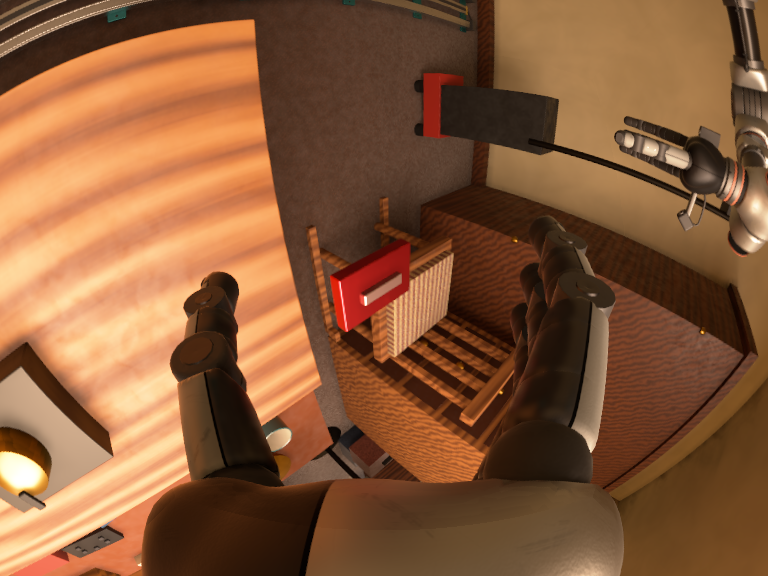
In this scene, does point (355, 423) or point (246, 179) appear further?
point (355, 423)

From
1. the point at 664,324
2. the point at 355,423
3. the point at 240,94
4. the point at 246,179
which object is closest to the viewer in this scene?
the point at 240,94

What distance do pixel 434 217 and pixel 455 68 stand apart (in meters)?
0.94

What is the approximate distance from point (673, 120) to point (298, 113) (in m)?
1.89

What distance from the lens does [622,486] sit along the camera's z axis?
209.7 centimetres

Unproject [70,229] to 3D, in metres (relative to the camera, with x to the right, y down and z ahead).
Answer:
(-0.237, -0.044, 0.144)

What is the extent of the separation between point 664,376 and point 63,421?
1918 mm

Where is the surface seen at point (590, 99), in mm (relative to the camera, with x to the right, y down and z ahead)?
(1190, -1086, 1264)

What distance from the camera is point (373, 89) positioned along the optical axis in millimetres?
1181

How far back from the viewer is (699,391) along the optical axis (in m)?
0.88

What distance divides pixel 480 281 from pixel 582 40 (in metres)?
1.61

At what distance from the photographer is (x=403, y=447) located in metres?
1.67

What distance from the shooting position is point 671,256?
4.212 ft

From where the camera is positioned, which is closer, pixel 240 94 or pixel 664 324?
pixel 240 94

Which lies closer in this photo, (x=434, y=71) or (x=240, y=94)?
(x=240, y=94)

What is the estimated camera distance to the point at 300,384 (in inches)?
16.44

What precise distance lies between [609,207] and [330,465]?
2.91 m

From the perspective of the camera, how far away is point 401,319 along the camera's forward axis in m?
1.22

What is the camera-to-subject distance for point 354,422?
2.13 m

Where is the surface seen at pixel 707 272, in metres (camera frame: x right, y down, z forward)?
(1.932, -0.093, 1.112)

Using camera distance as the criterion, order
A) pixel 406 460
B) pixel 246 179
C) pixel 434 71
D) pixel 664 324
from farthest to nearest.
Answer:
pixel 406 460 > pixel 434 71 > pixel 664 324 > pixel 246 179

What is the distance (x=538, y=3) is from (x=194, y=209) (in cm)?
215.4

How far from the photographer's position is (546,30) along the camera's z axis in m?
1.20
